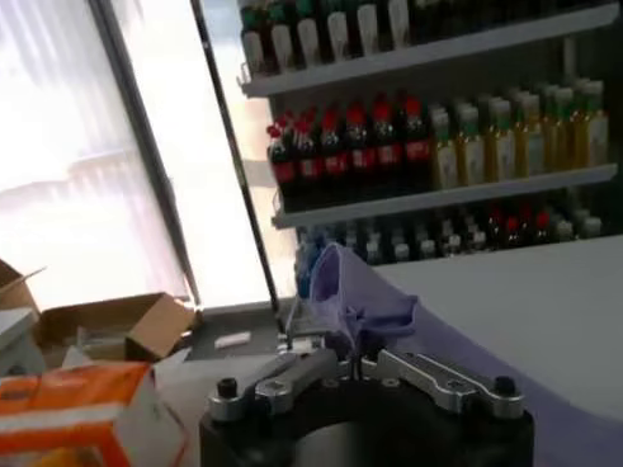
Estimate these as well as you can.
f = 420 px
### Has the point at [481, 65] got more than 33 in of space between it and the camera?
yes

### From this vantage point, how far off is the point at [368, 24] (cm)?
100.7 cm

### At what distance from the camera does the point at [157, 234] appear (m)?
1.964 m

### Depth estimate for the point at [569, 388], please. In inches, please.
13.5 in

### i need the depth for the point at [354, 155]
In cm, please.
108.8 cm

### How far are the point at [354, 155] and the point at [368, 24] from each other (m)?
0.311 m

